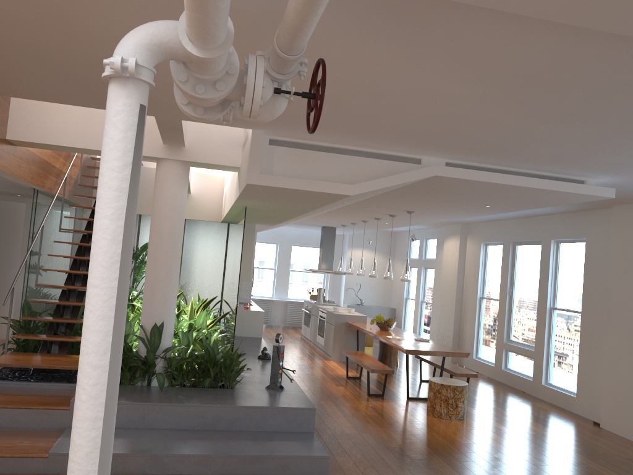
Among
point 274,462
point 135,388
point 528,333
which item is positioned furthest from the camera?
point 528,333

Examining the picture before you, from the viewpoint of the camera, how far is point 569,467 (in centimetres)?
508

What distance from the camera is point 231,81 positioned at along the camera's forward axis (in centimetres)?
173

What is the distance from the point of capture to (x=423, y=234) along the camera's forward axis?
1284 centimetres

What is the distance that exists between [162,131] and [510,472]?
4267 millimetres

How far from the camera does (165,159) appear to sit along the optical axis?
213 inches

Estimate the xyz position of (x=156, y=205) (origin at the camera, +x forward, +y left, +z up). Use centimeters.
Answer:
(540, 157, 31)

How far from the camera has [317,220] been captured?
10.6 metres

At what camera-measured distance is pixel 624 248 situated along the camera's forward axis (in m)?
6.55

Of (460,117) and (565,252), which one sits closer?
(460,117)

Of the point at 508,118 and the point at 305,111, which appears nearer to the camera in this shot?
the point at 508,118

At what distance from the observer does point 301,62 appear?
2.12 meters

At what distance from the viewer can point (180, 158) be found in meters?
5.40

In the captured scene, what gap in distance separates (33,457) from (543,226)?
23.8 feet

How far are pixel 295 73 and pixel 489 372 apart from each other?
8.48 metres

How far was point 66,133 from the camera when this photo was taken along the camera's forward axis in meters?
5.18

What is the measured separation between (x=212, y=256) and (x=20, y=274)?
3105 mm

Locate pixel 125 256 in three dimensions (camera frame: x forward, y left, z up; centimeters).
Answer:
(153, 53, -5)

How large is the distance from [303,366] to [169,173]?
4650mm

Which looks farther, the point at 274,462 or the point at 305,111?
the point at 274,462

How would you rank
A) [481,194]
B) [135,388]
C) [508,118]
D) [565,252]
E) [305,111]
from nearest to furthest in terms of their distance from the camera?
[508,118] → [305,111] → [135,388] → [481,194] → [565,252]

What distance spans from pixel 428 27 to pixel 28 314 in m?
5.48

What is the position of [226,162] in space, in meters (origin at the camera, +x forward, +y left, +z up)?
(5.49, 0.90, 0.75)
